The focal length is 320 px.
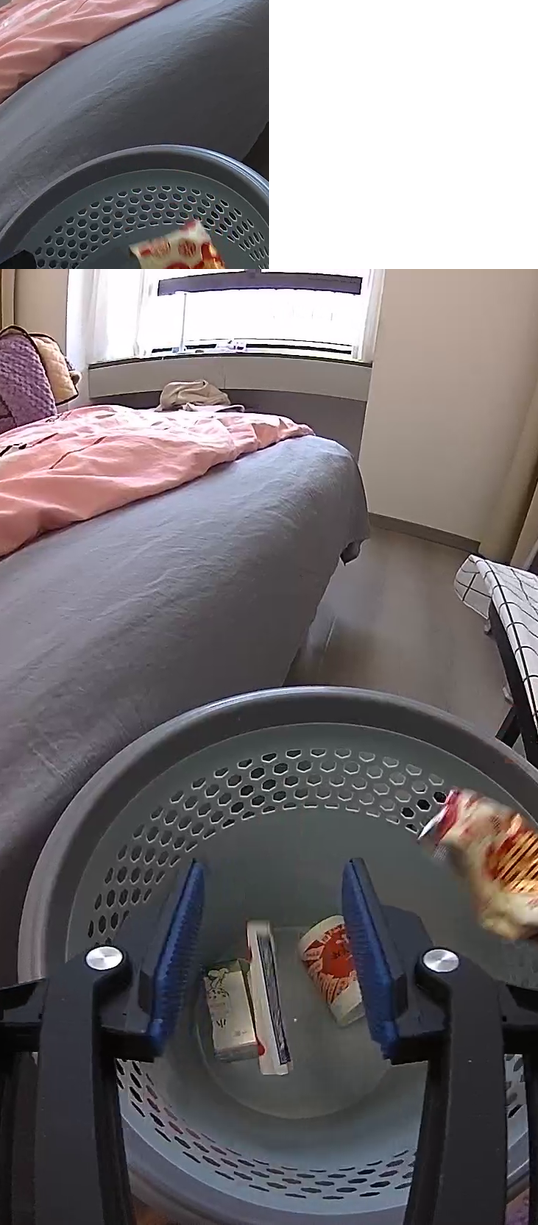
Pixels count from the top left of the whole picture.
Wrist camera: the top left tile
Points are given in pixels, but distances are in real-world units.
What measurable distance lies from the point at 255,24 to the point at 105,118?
0.356 m

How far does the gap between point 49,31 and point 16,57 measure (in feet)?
0.242

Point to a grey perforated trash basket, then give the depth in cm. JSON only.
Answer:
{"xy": [268, 204], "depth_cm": 17.6}

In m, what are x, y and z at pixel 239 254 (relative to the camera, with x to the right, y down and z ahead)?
(0.091, 0.103, 0.253)

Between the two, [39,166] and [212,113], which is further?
[212,113]

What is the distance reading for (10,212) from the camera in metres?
0.301

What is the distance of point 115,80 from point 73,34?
0.515ft

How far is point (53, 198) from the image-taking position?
283 millimetres

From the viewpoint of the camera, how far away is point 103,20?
1.669 ft

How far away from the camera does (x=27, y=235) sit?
0.893ft

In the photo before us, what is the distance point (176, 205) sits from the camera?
0.285 meters

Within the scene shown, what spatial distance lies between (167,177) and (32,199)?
0.411 feet

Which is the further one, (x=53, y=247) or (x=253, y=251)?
(x=53, y=247)

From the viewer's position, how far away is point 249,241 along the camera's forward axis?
229 millimetres

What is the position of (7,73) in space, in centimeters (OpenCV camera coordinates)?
(-19.4, -10.2, 45.3)

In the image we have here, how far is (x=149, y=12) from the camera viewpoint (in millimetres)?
536

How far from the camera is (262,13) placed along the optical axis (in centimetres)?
56.2

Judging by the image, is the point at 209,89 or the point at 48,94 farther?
the point at 209,89
